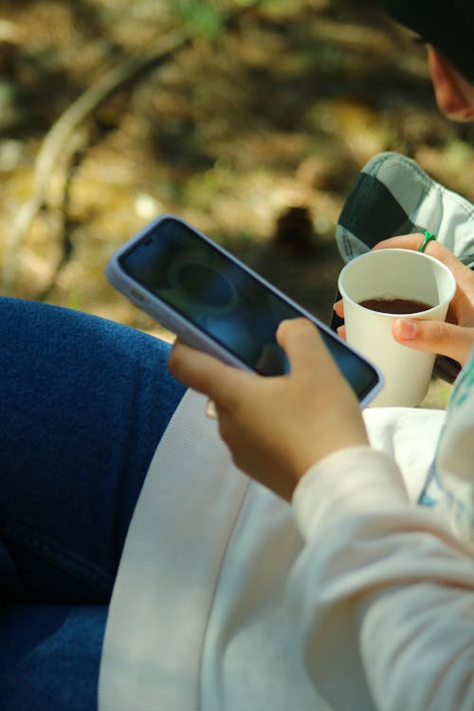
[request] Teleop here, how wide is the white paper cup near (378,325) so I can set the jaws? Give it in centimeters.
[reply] 6.1 centimeters
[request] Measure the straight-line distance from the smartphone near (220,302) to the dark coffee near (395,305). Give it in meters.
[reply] 0.157 meters
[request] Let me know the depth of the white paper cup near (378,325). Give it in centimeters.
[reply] 72.7 centimeters
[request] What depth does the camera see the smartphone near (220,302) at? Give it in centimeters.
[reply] 65.2 centimeters
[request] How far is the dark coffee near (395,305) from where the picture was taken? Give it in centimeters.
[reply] 76.8 centimeters
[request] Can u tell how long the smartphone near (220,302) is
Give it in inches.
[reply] 6.0 inches
